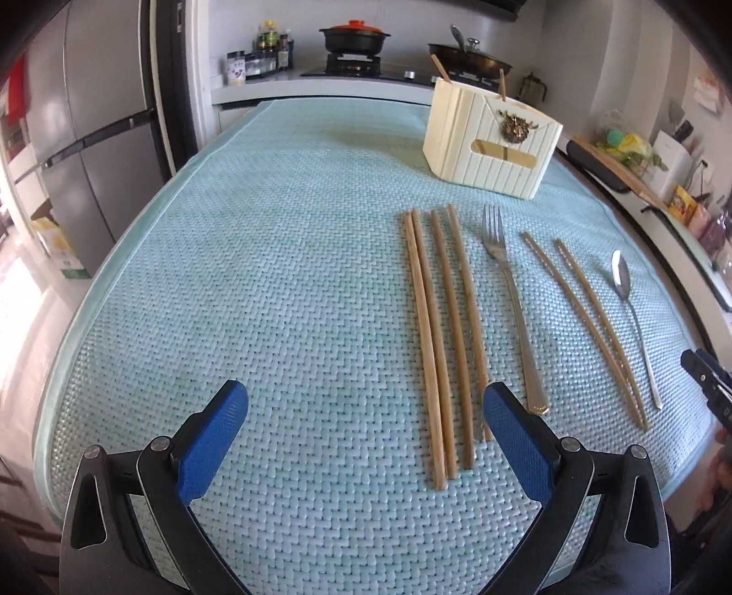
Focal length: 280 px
How far do you reckon the point at (140, 420) is from the point at (435, 396)? (in centimeters) Number only.
Answer: 17.8
In this picture, how far from the camera is the point at (551, 181)? (in centimeters) Number only.
Answer: 41.1
What is the distance between the camera and the point at (195, 206)? (in centimeters) Number only.
Answer: 25.5
Tell me which of the point at (565, 256) and the point at (287, 317) is more distant from the lens.
Answer: point at (565, 256)
What is the depth value of the point at (439, 368)? (in centimeters) Number only.
Answer: 16.2
